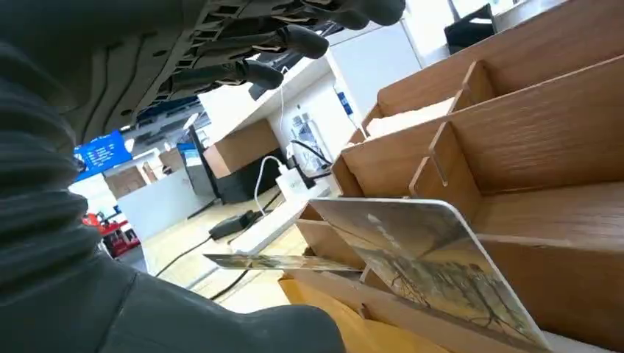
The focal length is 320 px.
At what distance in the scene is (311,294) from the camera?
199 millimetres

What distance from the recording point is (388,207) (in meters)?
0.07

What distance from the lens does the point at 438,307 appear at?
0.10 meters
